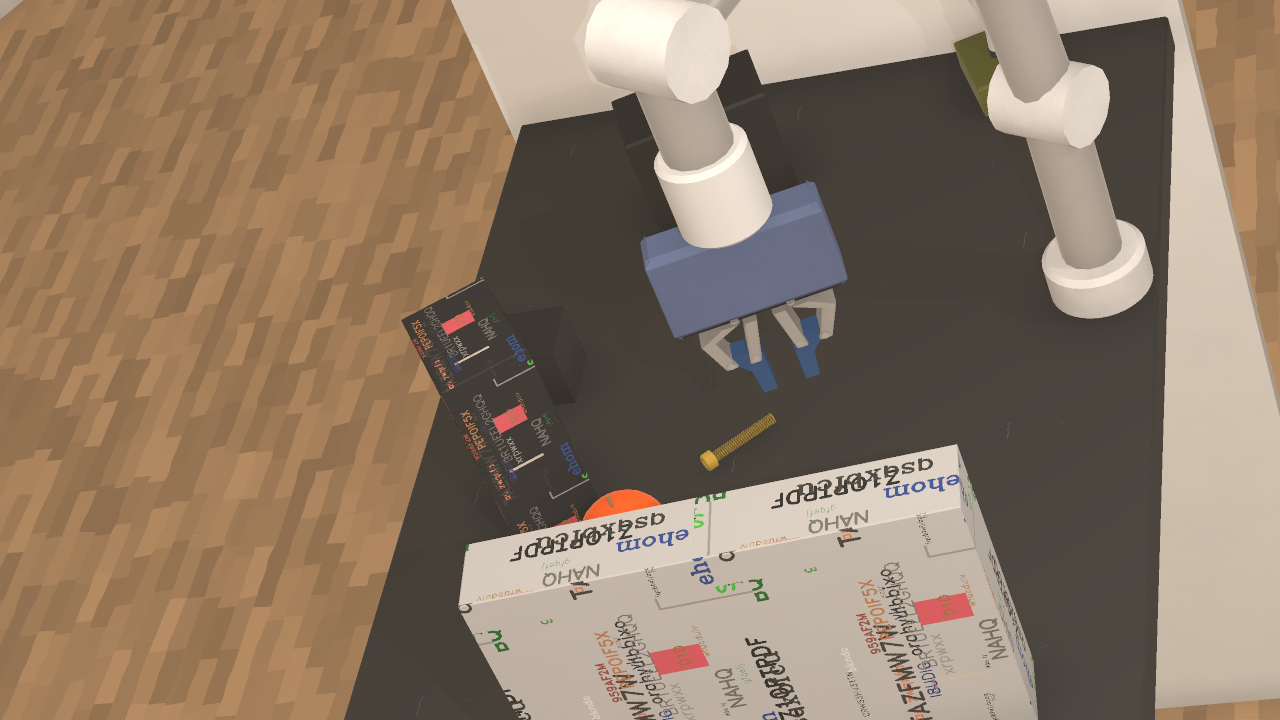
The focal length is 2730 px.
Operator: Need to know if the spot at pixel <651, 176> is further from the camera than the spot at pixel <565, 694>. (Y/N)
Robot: Y
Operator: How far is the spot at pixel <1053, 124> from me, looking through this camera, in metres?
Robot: around 1.71 meters
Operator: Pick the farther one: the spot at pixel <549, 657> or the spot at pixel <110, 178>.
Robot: the spot at pixel <110, 178>
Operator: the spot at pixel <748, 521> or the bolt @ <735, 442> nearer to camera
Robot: the spot at pixel <748, 521>
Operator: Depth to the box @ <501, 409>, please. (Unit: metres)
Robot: around 1.75 meters
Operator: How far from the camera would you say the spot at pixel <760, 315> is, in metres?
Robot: around 1.94 meters
